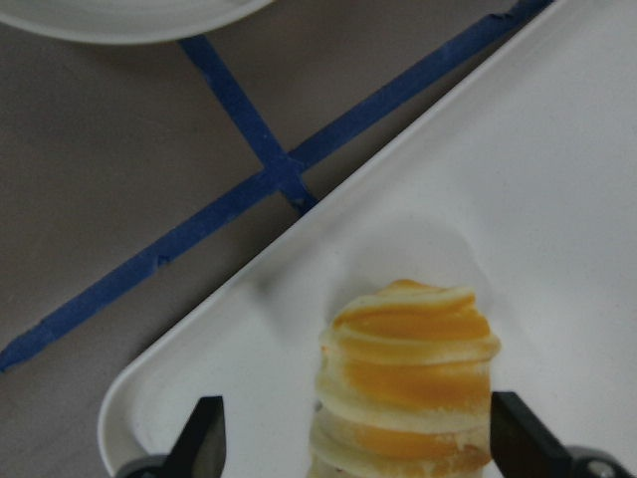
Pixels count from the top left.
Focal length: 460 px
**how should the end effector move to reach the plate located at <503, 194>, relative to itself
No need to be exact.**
0.06 meters to the right, 0.07 meters up, 0.03 meters forward

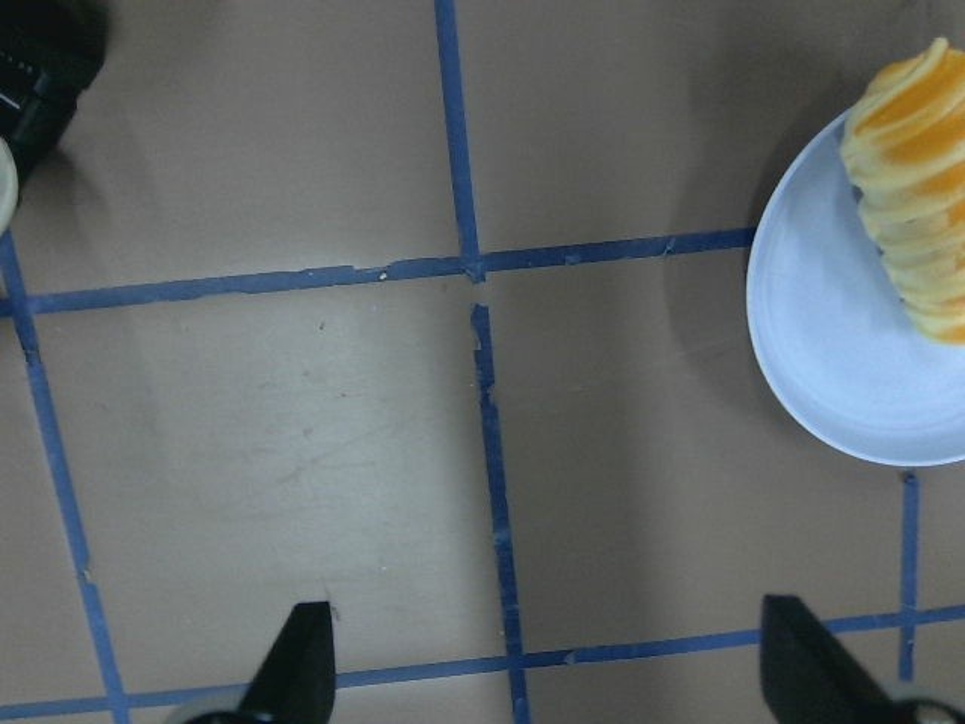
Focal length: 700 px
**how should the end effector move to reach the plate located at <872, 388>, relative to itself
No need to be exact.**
0.20 meters to the right, 0.02 meters up, 0.23 meters forward

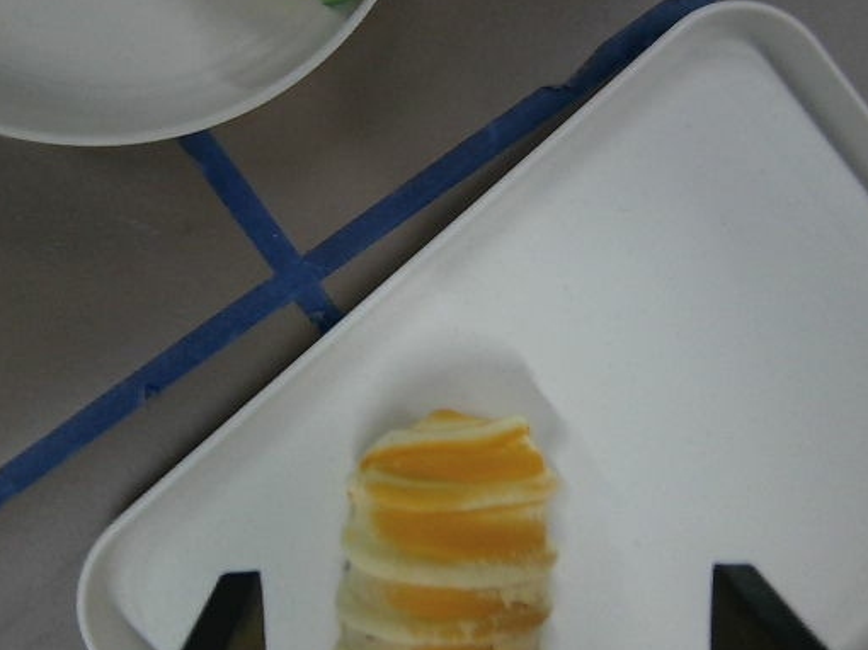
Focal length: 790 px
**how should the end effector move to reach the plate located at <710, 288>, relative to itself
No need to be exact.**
0.09 meters to the right, 0.05 meters up, 0.12 meters forward

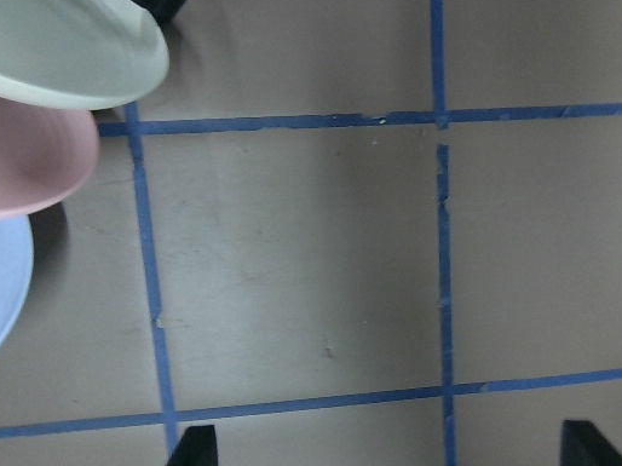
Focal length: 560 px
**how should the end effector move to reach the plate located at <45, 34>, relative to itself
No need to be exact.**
0.19 meters to the left, 0.16 meters up, 0.19 meters forward

